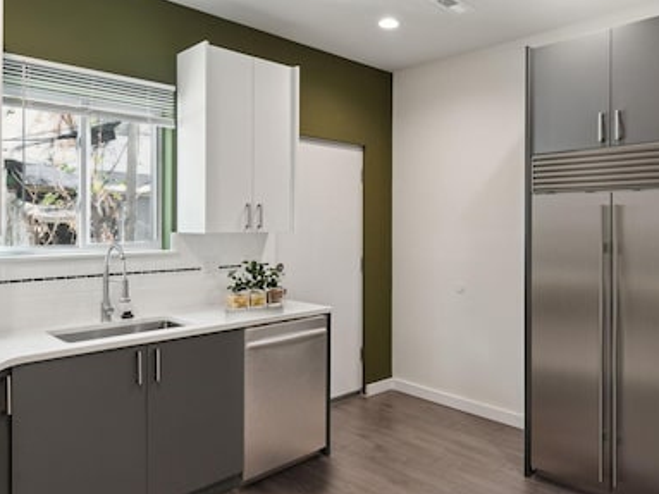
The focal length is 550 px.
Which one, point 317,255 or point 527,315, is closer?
point 527,315

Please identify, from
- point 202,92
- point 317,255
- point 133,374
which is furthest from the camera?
point 317,255

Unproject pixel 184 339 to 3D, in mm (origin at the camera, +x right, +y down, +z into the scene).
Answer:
(-706, 455, 2856)

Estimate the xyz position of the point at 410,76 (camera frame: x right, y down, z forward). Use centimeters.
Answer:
(70, -146, 463)

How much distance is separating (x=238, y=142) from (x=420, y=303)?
2141mm

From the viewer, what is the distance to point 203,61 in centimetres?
318

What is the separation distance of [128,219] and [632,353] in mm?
2897

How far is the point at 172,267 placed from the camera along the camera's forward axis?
11.4 ft

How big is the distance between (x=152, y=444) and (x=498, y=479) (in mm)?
1877

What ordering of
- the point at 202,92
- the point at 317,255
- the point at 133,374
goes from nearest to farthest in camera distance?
the point at 133,374, the point at 202,92, the point at 317,255

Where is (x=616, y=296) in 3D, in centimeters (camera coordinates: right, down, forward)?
(149, 26, 276)

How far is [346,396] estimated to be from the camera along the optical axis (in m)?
4.60

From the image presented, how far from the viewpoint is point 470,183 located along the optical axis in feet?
13.7

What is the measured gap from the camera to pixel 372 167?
466cm

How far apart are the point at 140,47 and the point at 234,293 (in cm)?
154

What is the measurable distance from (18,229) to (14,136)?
0.48 metres

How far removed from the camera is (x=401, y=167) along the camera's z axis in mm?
4750

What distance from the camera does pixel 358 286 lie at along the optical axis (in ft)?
15.2

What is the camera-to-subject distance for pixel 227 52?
3.28 m

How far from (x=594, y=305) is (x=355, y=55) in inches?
105

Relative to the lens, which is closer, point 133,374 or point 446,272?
point 133,374

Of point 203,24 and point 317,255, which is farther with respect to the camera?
point 317,255

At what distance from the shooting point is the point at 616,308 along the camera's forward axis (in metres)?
2.76
